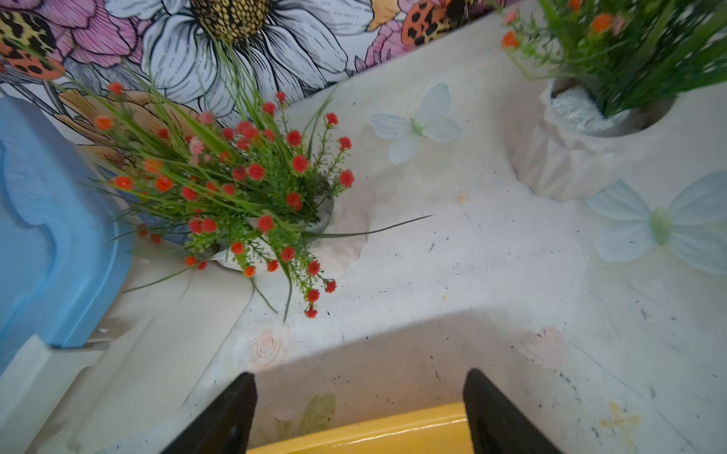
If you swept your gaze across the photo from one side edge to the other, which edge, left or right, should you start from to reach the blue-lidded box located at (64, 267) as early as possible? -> left
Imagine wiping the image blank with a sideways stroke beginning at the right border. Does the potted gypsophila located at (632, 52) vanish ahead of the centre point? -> yes
